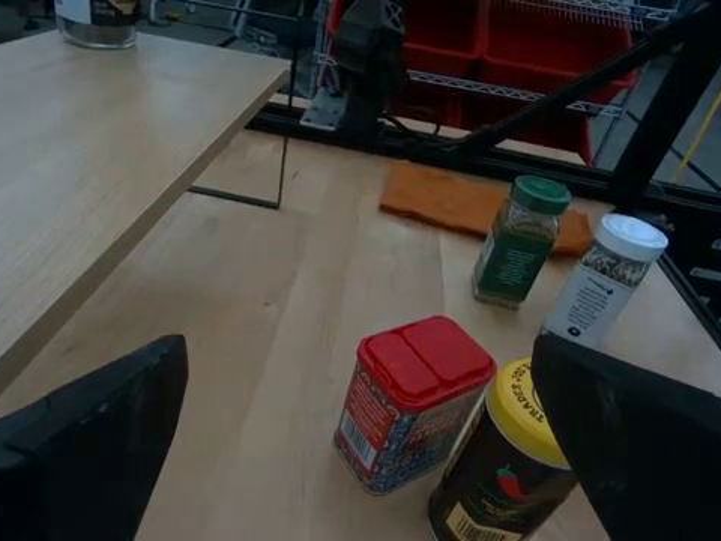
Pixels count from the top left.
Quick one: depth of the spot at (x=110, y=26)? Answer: 14.0 inches
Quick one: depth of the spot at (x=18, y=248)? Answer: 6.2 inches
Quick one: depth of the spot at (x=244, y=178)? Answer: 21.7 inches
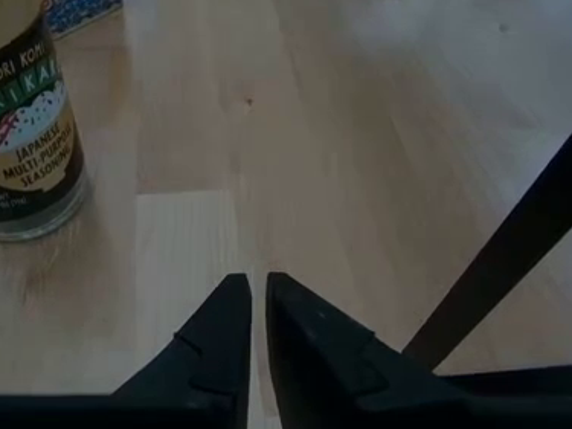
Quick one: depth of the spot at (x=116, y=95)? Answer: 10.1 inches
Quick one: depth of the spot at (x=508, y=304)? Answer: 8.5 inches
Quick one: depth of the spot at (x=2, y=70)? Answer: 5.7 inches
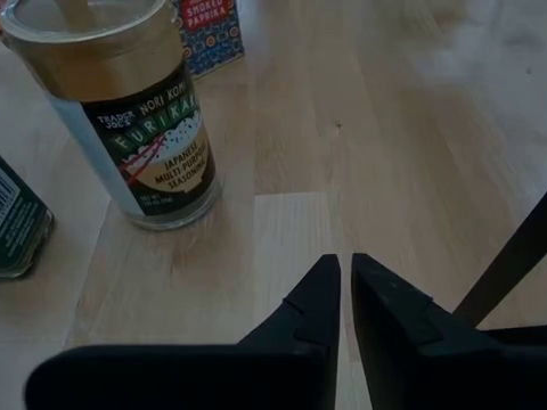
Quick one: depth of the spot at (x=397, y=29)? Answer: 13.6 inches
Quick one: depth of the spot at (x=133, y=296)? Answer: 7.7 inches
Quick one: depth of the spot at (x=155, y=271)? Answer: 8.0 inches
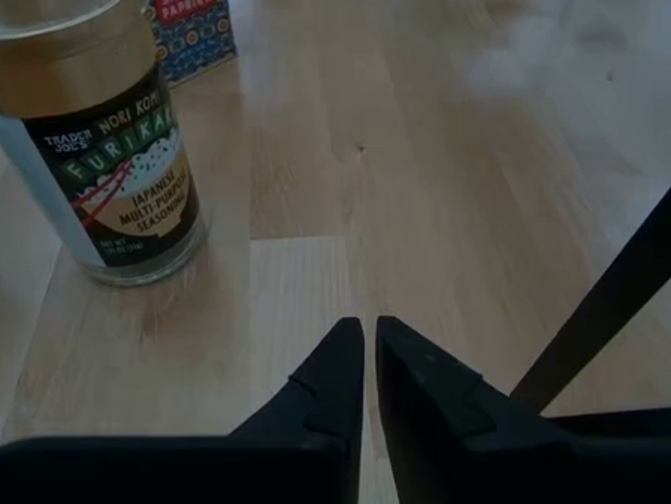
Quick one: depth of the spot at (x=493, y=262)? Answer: 8.9 inches
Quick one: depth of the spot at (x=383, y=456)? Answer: 6.7 inches
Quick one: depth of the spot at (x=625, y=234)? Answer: 9.5 inches
